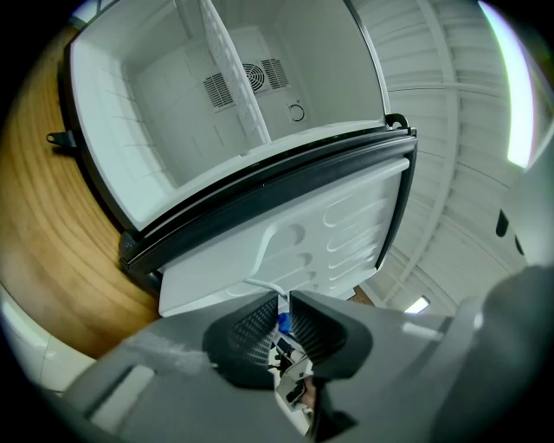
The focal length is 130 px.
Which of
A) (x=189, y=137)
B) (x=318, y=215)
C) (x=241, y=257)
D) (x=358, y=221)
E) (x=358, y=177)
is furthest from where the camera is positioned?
(x=189, y=137)

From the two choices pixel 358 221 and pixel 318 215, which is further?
pixel 358 221

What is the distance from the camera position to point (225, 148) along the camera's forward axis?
28.6cm

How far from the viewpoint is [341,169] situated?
118 millimetres

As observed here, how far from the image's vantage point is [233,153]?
297 millimetres

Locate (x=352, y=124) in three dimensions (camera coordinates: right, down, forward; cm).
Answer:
(10.5, -15.1, 15.2)

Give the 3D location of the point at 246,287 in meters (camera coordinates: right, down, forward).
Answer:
(-0.057, 0.100, 0.192)

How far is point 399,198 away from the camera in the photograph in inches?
7.58

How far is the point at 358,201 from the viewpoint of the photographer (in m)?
0.167

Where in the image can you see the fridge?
(157, 131)

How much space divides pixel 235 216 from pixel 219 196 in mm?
23

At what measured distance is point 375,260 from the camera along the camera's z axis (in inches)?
11.74

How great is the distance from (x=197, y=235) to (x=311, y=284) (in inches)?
8.78

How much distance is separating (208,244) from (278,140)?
0.527ft

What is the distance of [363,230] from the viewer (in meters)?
0.210

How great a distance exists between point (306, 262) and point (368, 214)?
12.8 cm

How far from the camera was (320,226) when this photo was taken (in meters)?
0.169

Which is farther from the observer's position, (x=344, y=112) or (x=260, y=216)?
(x=344, y=112)
